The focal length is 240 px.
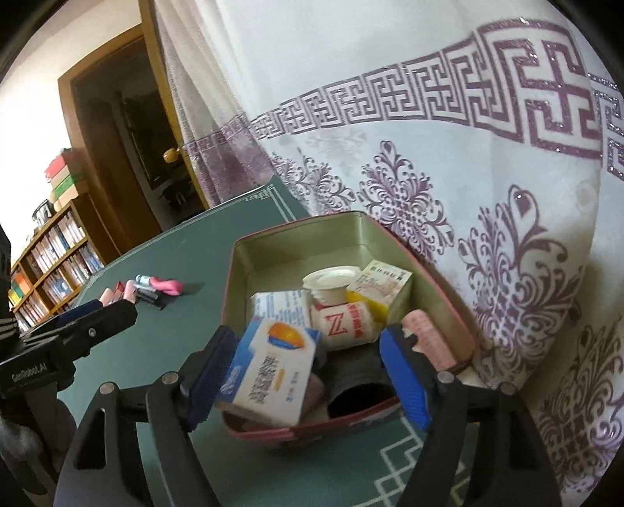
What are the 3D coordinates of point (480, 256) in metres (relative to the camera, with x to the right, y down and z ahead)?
(0.120, -0.007, 0.134)

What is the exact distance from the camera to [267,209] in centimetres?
53.7

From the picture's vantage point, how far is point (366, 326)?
0.180 m

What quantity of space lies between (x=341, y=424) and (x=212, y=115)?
0.791m

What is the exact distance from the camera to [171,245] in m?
0.550

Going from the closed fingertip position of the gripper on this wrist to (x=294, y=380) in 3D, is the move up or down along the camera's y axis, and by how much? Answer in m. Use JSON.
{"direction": "down", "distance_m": 0.032}

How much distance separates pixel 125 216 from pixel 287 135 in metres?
1.693

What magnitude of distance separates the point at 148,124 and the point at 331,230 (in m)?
3.622

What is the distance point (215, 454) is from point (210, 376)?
0.493ft

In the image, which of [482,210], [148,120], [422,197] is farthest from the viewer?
[148,120]

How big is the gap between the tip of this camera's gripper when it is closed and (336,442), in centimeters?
10.0

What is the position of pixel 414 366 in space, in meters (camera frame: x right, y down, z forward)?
(0.040, 0.038, 0.078)

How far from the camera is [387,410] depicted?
11.6cm

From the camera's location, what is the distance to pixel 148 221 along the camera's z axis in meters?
2.015

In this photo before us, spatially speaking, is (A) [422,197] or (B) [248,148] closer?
(A) [422,197]

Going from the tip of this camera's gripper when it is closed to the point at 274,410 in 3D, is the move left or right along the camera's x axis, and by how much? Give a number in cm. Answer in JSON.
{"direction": "left", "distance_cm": 1.9}

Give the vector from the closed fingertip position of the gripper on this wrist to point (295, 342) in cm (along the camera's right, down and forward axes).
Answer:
(-0.9, 1.5, 2.7)

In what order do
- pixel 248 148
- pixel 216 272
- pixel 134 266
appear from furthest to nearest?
pixel 248 148 > pixel 134 266 > pixel 216 272

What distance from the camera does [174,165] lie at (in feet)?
9.469

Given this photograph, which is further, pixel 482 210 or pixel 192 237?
pixel 192 237

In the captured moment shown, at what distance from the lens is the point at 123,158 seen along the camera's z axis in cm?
172.0

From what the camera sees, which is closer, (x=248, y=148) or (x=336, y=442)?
(x=336, y=442)

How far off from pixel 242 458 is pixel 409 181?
0.932 ft

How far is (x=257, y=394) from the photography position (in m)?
0.118

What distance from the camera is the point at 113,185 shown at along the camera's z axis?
1.294m

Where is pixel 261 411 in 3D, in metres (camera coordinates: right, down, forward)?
(-0.025, 0.079, 0.111)

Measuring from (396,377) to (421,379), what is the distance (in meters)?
0.018
